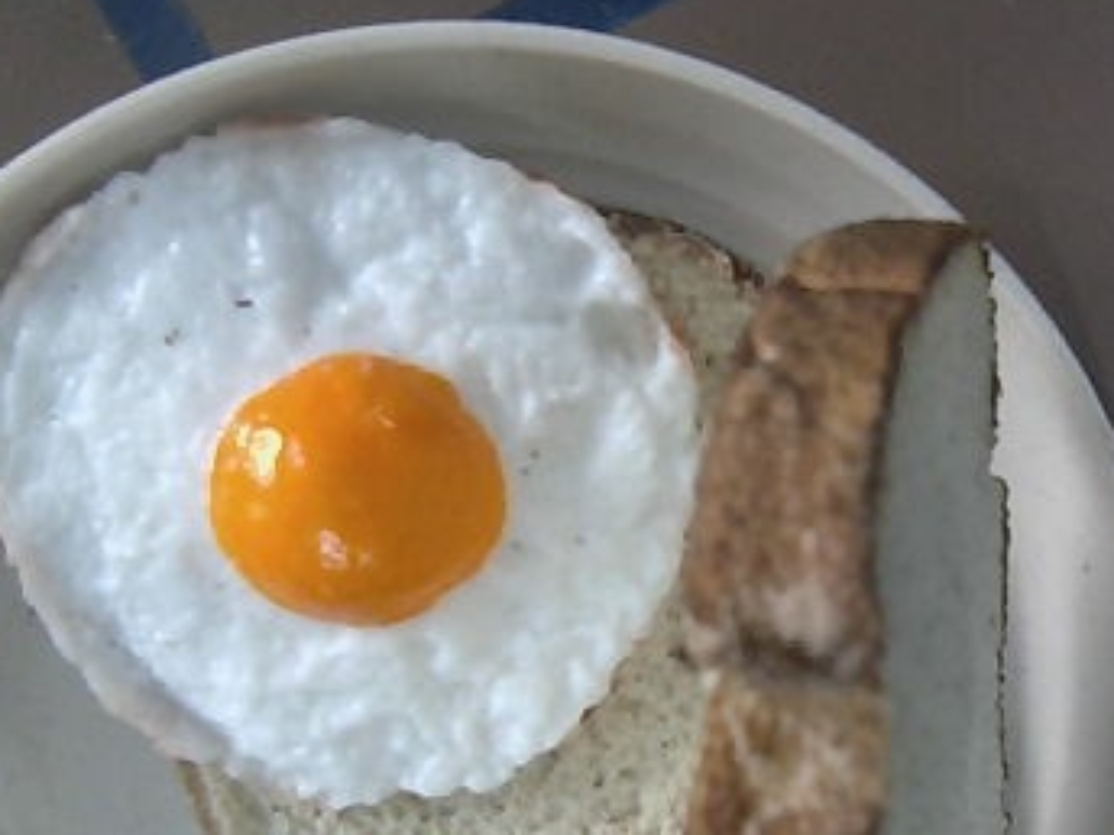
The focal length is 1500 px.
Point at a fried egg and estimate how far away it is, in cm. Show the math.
Position in the image: (351, 487)
Edges: (247, 777), (408, 133)
Apparent size = sqrt((408 - 247)^2 + (777 - 133)^2) = 664 px
Actual size: about 8.8 cm
Distance = focal length * actual size / apparent size = 1500 * 8.8 / 664 = 19.9 cm
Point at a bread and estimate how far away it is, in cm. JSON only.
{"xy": [833, 645], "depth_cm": 12.2}
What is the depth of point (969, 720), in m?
0.152
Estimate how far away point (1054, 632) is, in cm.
23.2
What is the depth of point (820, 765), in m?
0.123
